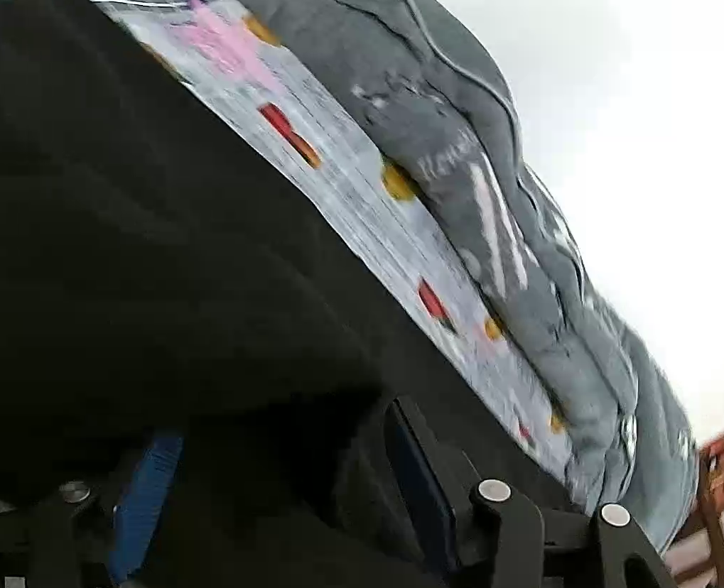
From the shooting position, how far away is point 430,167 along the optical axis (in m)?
0.516

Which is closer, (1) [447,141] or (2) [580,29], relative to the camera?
(1) [447,141]

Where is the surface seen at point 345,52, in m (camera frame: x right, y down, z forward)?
(-0.009, -0.296, 0.481)

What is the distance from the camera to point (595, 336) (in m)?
0.616

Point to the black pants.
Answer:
[20, 226]

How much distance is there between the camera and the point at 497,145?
53.2 centimetres

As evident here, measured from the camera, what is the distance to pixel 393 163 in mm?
526

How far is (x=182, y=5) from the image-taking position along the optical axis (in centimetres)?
34.5

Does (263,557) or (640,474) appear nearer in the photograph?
(263,557)

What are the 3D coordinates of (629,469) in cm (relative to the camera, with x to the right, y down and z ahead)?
(55.2, 33.8, 70.9)

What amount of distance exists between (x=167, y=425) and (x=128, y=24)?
1.002 feet

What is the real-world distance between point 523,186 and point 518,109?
285mm

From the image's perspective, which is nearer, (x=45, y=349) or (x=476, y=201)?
(x=45, y=349)

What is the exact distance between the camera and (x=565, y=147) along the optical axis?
0.775 meters

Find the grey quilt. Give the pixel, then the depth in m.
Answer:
(362,36), 0.480 m

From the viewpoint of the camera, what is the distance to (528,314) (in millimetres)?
581

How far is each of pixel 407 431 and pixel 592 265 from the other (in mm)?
945

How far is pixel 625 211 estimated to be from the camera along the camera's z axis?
0.821 meters

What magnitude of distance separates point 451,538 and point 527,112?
843 millimetres
